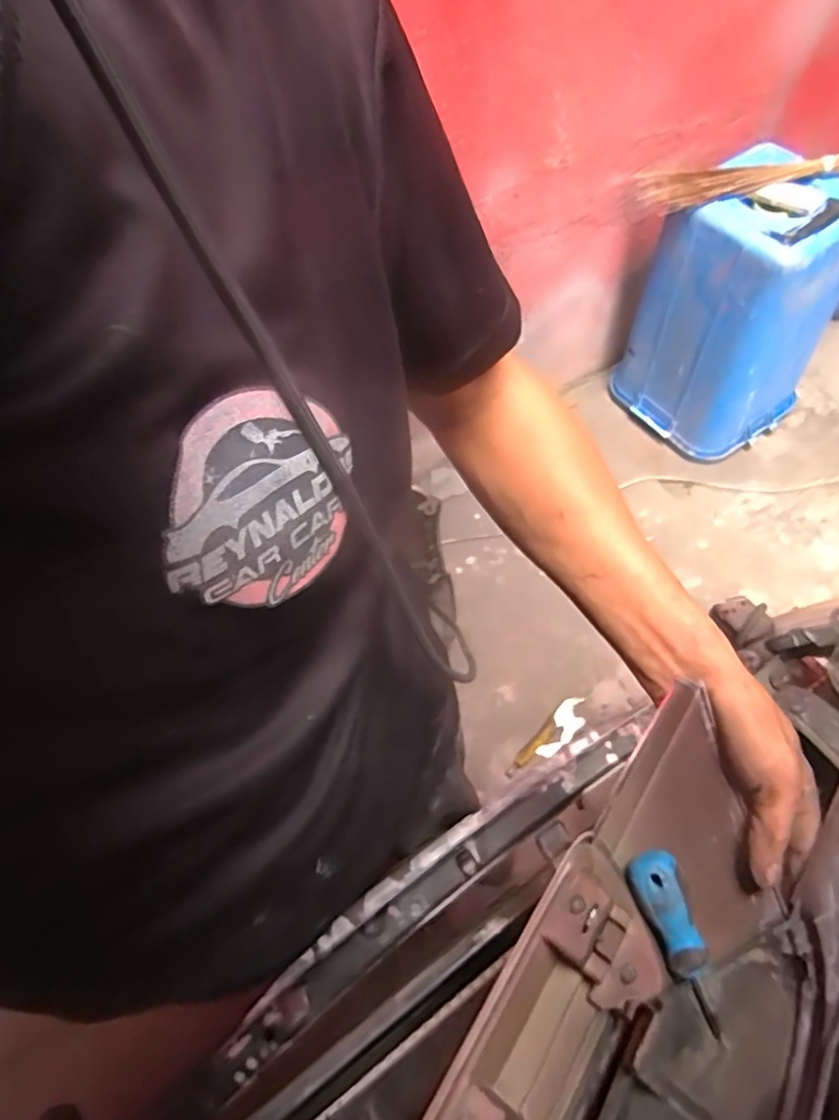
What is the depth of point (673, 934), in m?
0.33
